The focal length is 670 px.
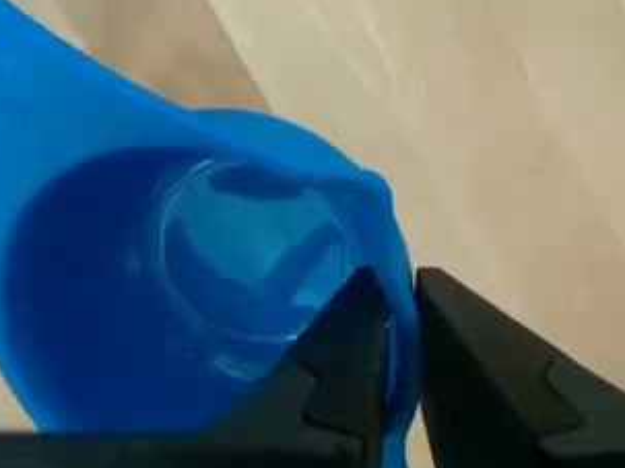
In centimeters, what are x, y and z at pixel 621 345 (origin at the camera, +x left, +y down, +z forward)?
(-13.1, 4.7, 28.1)

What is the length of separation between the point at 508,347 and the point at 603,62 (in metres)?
0.227

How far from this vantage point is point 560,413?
0.200 feet

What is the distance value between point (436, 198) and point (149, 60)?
12.2 centimetres

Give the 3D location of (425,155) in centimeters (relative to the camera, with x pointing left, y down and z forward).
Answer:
(-4.5, -3.1, 26.1)

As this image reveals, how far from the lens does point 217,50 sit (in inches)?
9.74

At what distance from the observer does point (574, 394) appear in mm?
64

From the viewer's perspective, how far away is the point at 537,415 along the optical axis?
0.200ft

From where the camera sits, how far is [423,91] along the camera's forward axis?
0.257 meters

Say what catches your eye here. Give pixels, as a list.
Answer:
- blue measuring cup (114, 258)

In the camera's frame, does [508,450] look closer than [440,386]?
Yes

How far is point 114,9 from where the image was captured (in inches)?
9.51

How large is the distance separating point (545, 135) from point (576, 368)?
0.704 ft

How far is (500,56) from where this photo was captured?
0.258 meters

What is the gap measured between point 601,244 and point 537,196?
3.5 centimetres

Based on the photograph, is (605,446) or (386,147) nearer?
(605,446)

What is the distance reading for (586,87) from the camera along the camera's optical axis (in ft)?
0.865

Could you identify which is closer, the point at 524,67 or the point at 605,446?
the point at 605,446
